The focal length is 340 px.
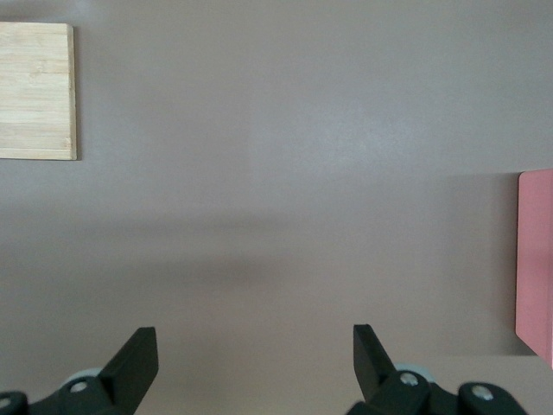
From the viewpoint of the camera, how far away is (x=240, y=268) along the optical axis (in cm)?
62.1

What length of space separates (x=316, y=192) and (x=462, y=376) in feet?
1.436

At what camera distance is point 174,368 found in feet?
2.128

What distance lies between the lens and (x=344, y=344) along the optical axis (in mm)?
623

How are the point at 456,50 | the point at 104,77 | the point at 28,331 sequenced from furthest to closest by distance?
the point at 28,331
the point at 104,77
the point at 456,50

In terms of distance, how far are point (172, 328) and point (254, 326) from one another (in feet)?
0.523

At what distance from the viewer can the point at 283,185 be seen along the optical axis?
602 millimetres

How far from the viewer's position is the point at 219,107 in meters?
0.596

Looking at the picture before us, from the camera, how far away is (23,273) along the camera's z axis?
648 mm

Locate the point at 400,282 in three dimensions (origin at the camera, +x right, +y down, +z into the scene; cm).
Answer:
(22.1, 13.3, 60.6)

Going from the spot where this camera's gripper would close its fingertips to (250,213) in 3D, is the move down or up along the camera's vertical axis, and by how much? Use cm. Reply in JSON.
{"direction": "up", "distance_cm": 5.0}

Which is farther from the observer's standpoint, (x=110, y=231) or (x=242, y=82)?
(x=110, y=231)

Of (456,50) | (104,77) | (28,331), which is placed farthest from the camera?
(28,331)

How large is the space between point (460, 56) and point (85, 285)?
0.798m

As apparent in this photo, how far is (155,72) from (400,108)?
1.440ft

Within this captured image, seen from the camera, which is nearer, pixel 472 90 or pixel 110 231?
pixel 472 90

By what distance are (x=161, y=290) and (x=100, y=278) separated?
12.1 centimetres

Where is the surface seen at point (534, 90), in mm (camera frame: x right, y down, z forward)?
(432, -200, 560)

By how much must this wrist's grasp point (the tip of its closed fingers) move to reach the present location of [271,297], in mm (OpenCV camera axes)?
(-2, 106, 459)

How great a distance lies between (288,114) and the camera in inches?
23.21

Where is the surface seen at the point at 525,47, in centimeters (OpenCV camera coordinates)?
(41.3, -27.0, 55.4)

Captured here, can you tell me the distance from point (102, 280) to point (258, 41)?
1.738 ft

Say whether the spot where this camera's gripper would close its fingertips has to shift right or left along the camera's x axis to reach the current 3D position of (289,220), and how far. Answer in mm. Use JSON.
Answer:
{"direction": "right", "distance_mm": 31}

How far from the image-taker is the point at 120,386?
11.6 centimetres

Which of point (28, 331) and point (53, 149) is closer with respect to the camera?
point (53, 149)

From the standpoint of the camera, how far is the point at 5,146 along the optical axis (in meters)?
0.611

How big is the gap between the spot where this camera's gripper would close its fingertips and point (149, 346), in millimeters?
50
